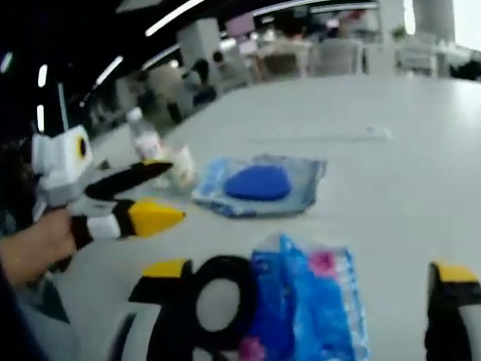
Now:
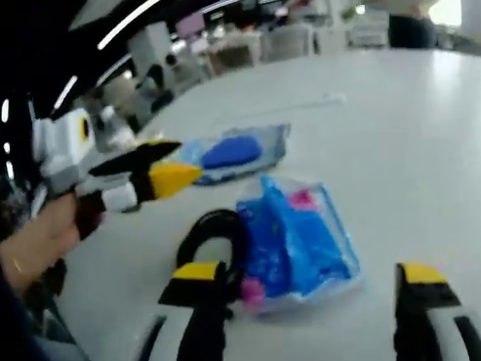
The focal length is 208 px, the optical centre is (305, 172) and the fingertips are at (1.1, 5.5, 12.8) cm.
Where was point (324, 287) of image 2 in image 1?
out of view
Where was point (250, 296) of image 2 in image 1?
[248, 354]
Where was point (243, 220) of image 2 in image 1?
[256, 272]
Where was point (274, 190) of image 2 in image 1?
[293, 252]
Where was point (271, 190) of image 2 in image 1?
[289, 252]
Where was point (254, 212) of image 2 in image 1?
[269, 266]
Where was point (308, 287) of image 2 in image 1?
out of view
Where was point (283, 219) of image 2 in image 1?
[296, 287]
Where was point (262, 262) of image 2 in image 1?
[268, 322]
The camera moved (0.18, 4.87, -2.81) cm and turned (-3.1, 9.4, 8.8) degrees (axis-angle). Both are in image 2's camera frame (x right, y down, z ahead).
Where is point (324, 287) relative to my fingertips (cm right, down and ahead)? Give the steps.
Same point in image 1: out of view, so can't triangulate
Depth ≈ 13.7 cm
Right of the camera ≈ 1.4 cm
Down from the camera ≈ 8.5 cm
From the fingertips = (right, down, depth) − fingertips = (1.4, 8.5, 13.7) − (1.1, 5.5, 12.8) = (0.3, 3.0, 0.9) cm
Between the fingers? no
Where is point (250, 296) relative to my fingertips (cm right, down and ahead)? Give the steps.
Same point in image 1: (248, 354)
Lens distortion: too large to triangulate
Depth ≈ 15.0 cm
Right of the camera ≈ -4.7 cm
Down from the camera ≈ 10.5 cm
From the fingertips = (right, down, depth) − fingertips = (-4.7, 10.5, 15.0) − (1.1, 5.5, 12.8) = (-5.8, 5.0, 2.2) cm
Between the fingers? no
